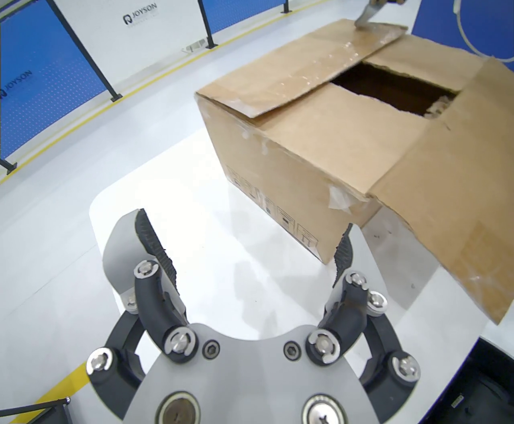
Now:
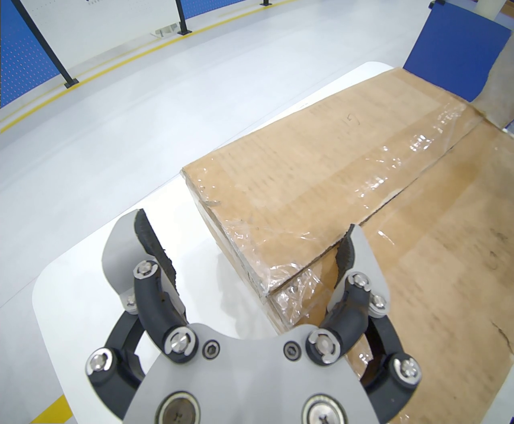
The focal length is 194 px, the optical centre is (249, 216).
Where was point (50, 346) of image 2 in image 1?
[99, 236]
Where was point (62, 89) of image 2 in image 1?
[108, 103]
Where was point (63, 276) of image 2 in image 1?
[112, 196]
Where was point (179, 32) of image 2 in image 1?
[206, 46]
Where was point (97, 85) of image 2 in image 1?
[138, 98]
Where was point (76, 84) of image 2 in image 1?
[120, 98]
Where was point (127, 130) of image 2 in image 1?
[163, 132]
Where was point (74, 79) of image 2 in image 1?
[118, 94]
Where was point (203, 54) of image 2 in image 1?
[228, 63]
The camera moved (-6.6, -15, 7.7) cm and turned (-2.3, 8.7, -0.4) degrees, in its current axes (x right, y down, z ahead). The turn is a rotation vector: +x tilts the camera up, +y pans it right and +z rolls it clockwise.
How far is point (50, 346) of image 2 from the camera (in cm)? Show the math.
Match in image 1: (99, 236)
Lens distortion: too large to triangulate
Depth by eye ~ 22.9 cm
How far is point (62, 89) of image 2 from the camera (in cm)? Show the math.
Match in image 1: (108, 103)
Lens distortion: too large to triangulate
Depth by eye ~ 178.1 cm
